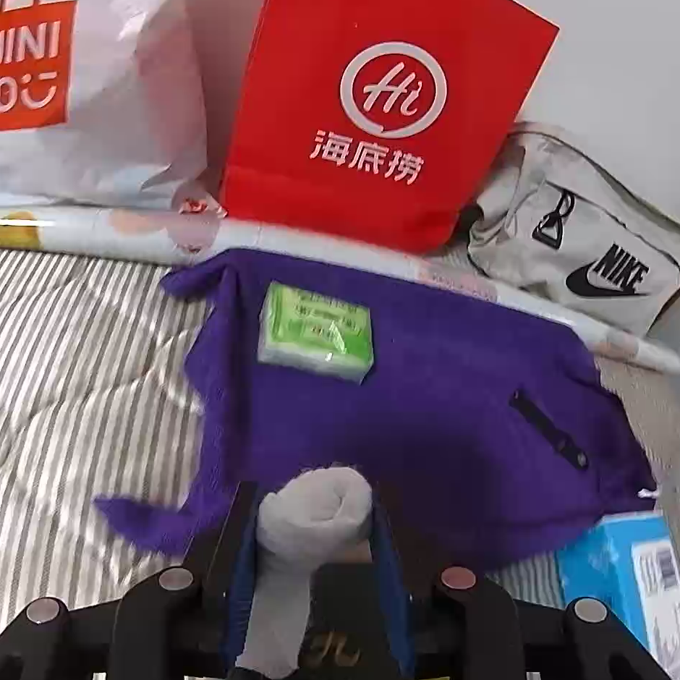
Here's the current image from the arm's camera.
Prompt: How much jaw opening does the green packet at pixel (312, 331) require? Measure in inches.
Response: 2.9 inches.

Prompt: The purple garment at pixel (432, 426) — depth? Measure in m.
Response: 0.301 meters.

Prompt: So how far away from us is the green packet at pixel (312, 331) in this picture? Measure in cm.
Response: 28.2 centimeters.

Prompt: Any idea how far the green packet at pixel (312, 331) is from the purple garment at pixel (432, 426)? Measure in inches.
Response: 4.2 inches.

